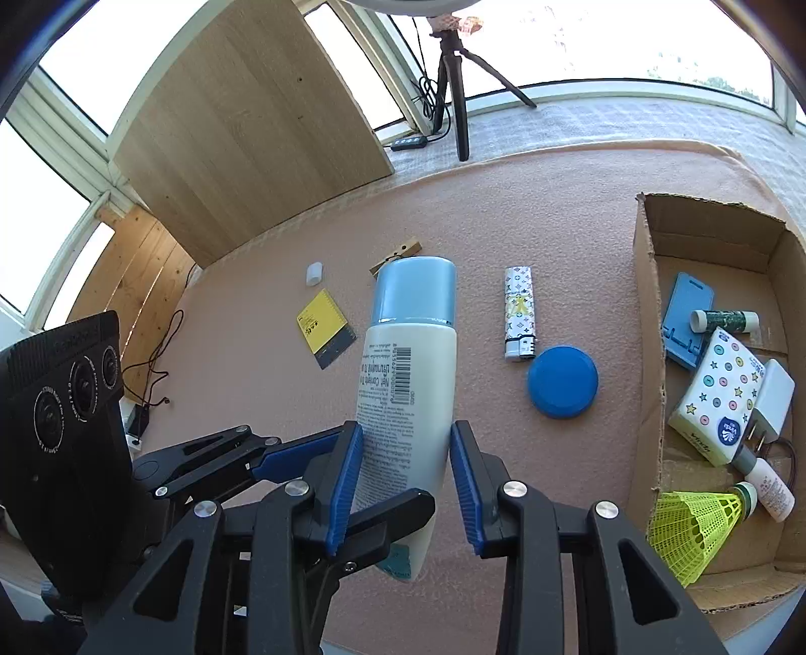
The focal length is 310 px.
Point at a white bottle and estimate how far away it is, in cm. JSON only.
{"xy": [403, 403], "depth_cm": 11.4}
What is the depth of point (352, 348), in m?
0.30
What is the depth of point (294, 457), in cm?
13.4
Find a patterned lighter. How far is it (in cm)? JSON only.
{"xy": [519, 320], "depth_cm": 22.1}
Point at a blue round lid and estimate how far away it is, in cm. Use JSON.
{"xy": [562, 380], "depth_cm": 18.6}
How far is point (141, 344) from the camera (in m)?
0.55
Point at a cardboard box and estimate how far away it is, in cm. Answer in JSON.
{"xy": [650, 352], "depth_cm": 14.5}
